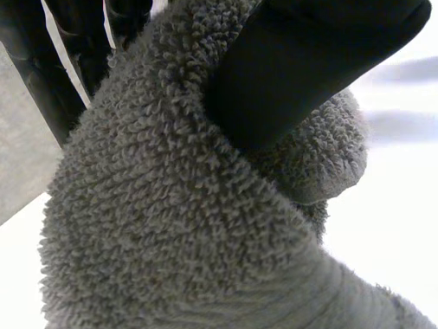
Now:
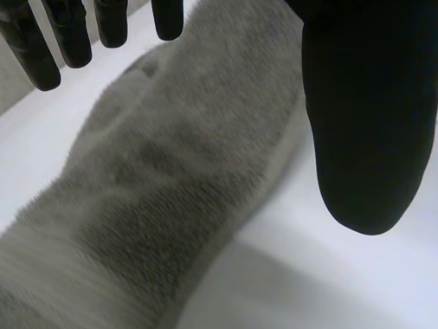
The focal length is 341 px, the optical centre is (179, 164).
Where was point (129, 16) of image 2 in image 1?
hidden
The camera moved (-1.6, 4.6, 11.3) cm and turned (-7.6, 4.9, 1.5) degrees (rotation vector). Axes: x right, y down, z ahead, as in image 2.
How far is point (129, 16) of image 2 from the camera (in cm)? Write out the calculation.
In image 1: hidden, so can't triangulate
Depth ≈ 77.8 cm
